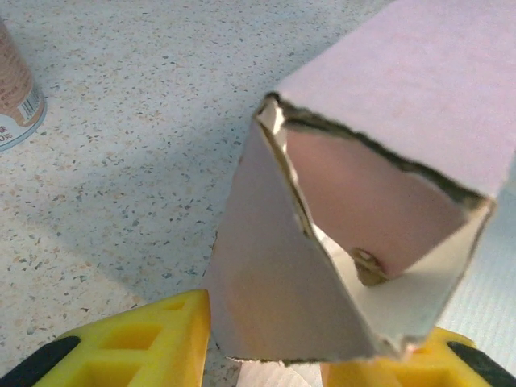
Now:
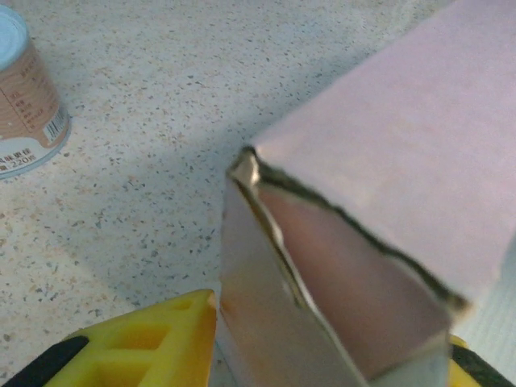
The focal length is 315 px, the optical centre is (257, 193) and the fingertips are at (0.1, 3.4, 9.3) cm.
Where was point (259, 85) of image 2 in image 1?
[233, 64]
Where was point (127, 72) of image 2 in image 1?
[101, 53]
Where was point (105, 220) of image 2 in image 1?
[85, 194]
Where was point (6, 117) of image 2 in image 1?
out of view
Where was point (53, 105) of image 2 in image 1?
[27, 83]
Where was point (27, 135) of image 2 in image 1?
[2, 112]
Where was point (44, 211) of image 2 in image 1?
[24, 187]
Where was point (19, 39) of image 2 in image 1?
out of view
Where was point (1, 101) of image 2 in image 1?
out of view
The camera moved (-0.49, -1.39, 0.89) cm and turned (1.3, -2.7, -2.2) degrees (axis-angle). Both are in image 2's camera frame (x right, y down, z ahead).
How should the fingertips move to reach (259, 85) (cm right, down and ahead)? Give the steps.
Match in image 1: (233, 64)
Lens distortion: small
With the camera's turn undone = (233, 64) rotated by (-1.3, 2.7, 2.2) degrees = (253, 72)
Disparity in y = 72 - 85 = -13 px
Pixels from centre = 72 - 193 = -121 px
Depth = (focal length * move down - pixels from centre * move ahead) / disparity = (315 * (-1.39) - (-121) * 0.89) / (-13) = (-437.85 - (-107.69)) / (-13) = -330.16 / (-13) = 25.4 cm
Right of the camera = (x - centre x) * depth / focal length = (259 - 257) * 25.4 / 315 = 0.2 cm
Down from the camera = (y - centre y) * depth / focal length = (85 - 193) * 25.4 / 315 = -8.7 cm
From the fingertips = (right, down, depth) - fingertips = (0.2, -8.7, 25.4) - (0.1, 3.4, 9.3) = (0.1, -12.1, 16.1) cm
Between the fingers? no
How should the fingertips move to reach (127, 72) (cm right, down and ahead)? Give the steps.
Match in image 1: (101, 53)
Lens distortion: small
With the camera's turn undone = (101, 53) rotated by (-1.3, 2.7, 2.2) degrees = (126, 59)
Disparity in y = 59 - 72 = -13 px
Pixels from centre = 59 - 193 = -134 px
Depth = (focal length * move down - pixels from centre * move ahead) / disparity = (315 * (-1.39) - (-134) * 0.89) / (-13) = (-437.85 - (-119.26)) / (-13) = -318.59 / (-13) = 24.5 cm
Right of the camera = (x - centre x) * depth / focal length = (127 - 257) * 24.5 / 315 = -10.1 cm
Down from the camera = (y - centre y) * depth / focal length = (72 - 193) * 24.5 / 315 = -9.4 cm
From the fingertips = (right, down, depth) - fingertips = (-10.1, -9.4, 24.5) - (0.1, 3.4, 9.3) = (-10.2, -12.8, 15.2) cm
Between the fingers? no
